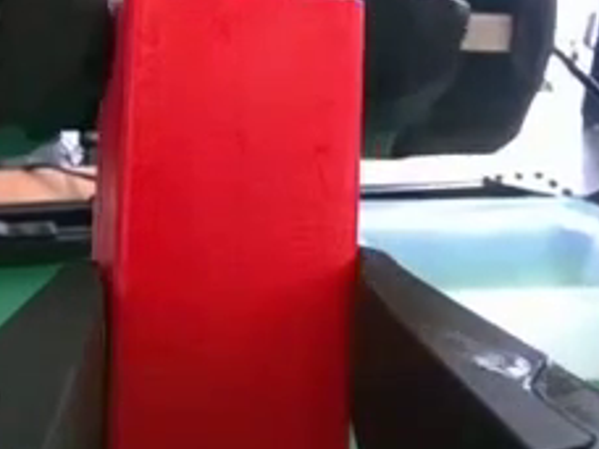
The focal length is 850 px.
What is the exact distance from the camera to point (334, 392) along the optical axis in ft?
0.330

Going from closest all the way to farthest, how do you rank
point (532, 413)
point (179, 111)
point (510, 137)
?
point (532, 413) → point (179, 111) → point (510, 137)

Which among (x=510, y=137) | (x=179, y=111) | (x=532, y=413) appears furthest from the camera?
(x=510, y=137)

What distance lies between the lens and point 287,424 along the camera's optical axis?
0.098 m

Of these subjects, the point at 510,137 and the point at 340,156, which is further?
the point at 510,137

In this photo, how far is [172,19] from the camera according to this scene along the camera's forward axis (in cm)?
9.3

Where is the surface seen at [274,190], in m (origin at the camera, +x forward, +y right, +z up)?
(0.098, -0.003, 0.004)

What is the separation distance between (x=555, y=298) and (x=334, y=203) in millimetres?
434

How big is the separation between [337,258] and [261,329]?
1.2 centimetres

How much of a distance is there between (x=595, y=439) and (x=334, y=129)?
4.5 centimetres

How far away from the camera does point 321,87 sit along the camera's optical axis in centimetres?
9.9

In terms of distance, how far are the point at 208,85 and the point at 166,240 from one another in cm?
1.8

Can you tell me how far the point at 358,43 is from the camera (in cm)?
10.1

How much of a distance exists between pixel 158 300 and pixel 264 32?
0.032 metres

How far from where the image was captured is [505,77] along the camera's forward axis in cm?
21.4

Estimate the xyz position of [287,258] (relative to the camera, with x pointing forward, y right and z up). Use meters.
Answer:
(0.099, -0.002, -0.004)

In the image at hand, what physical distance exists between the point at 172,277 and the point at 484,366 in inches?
1.33

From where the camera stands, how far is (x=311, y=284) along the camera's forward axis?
10.0 centimetres

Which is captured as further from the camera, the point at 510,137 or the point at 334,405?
the point at 510,137

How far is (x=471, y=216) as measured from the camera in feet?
2.059

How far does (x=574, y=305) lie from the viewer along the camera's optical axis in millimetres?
515

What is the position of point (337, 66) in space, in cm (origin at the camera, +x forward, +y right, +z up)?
(10.0, 0.4, 1.8)
